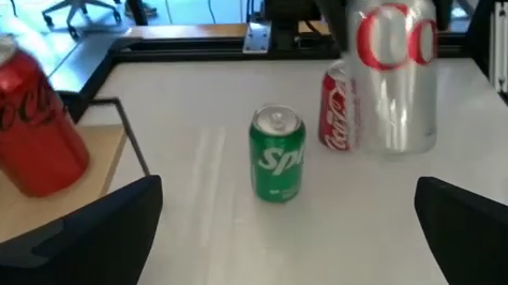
Q1. How far is the green can at x=277, y=129 in front of your fingers, counting only the direction they point?
A1. Something like 0.255 m.

Q2. Aligning with the silver-topped can at x=393, y=30. Lateral correction? Vertical correction?
A2. 0.087 m to the right and 0.042 m up.

Q3. Compute the distance between the fingertips and the red-sided can at x=333, y=129.
A3. About 0.382 m.

Q4. Tell me how much farther the gripper must advance to line up with the silver-topped can at x=393, y=30.
A4. 0.140 m.

